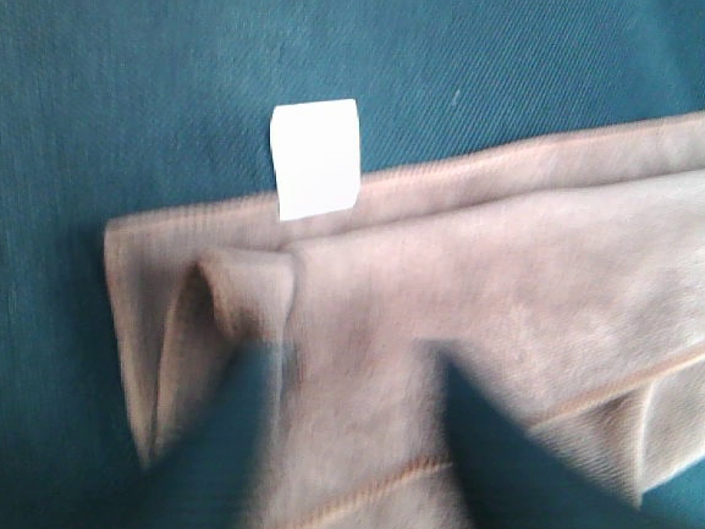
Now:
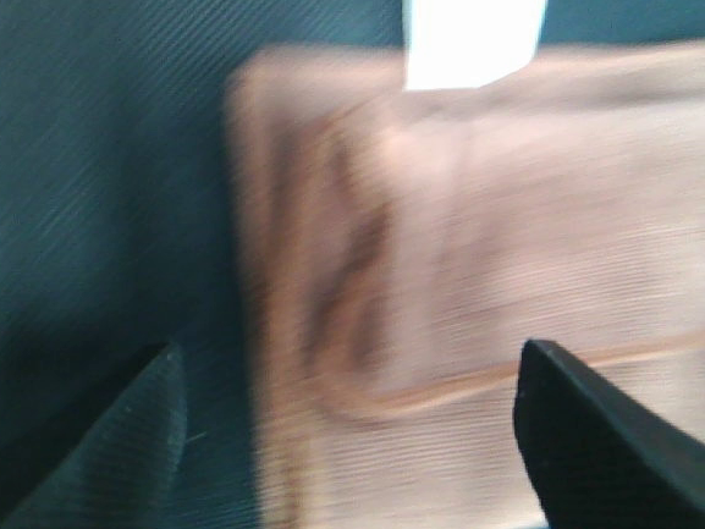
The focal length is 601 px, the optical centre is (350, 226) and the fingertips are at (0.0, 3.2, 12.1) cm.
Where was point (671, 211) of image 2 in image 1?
[511, 299]
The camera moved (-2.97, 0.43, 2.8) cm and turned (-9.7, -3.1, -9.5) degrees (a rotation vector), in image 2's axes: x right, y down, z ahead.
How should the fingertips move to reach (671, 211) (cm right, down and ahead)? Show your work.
Same point in image 1: (511, 299)
Lens distortion: small
With the camera's turn undone = (511, 299) rotated by (9.7, 3.1, 9.5) degrees = (539, 226)
Parallax in x = 539 - 671 = -132 px
Pixels from centre = 539 - 350 = 189 px
Depth = (focal length * move right - pixels from centre * move ahead) / parallax = (601 * (-2.97) - 189 * 2.8) / (-132) = (-1784.97 - 529.2) / (-132) = -2314.17 / (-132) = 17.5 cm
Right of the camera: about 9.2 cm
Down from the camera: about -0.4 cm
From the fingertips = (right, down, depth) - fingertips = (9.2, -0.4, 17.5) - (0.0, 3.2, 12.1) = (9.2, -3.6, 5.4) cm
Would closing now pinch that exact spot? no
